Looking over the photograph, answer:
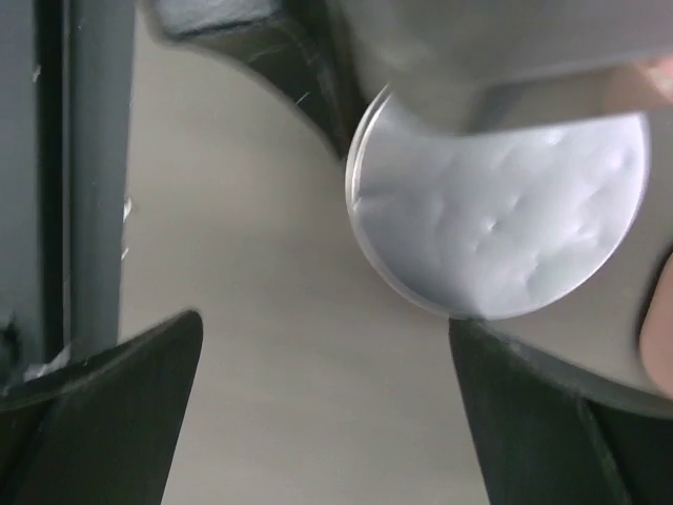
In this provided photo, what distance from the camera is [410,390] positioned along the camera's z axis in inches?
8.59

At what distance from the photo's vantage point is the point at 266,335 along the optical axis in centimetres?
21.1

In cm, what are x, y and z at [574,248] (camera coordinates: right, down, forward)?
(7.0, -0.2, 12.1)

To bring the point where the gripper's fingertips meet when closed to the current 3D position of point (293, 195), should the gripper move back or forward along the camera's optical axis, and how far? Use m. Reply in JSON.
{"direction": "forward", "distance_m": 0.037}

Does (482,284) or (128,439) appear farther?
(482,284)

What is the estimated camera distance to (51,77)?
181mm

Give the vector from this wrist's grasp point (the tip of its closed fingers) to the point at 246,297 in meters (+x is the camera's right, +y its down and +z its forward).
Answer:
(-0.041, 0.000, 0.056)

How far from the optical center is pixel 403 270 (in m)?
0.125

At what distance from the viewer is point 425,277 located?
0.412 feet

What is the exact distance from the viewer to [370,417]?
0.738ft

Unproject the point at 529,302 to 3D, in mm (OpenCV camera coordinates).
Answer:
(60, 14, 127)

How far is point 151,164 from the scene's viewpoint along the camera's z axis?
18.5cm

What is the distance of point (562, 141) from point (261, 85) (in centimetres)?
11.8

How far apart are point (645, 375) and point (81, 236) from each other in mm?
299

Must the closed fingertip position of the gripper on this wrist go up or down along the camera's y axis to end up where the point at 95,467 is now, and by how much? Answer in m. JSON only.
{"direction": "down", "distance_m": 0.022}

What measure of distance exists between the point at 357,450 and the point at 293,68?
0.207 metres

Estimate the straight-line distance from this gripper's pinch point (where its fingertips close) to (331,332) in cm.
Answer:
6.3

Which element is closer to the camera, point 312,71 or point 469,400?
point 312,71

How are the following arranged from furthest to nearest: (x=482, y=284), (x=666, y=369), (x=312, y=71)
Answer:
(x=666, y=369) > (x=482, y=284) > (x=312, y=71)

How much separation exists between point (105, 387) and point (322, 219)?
0.121 meters

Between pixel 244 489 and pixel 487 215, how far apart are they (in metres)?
0.225

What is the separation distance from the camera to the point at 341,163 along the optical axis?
7.08 inches

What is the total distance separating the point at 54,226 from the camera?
0.673 feet

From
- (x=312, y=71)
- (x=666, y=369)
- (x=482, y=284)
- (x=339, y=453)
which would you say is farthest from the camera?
(x=339, y=453)

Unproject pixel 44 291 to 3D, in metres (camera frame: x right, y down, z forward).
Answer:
(-0.152, 0.019, 0.213)

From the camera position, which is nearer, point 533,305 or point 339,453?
point 533,305
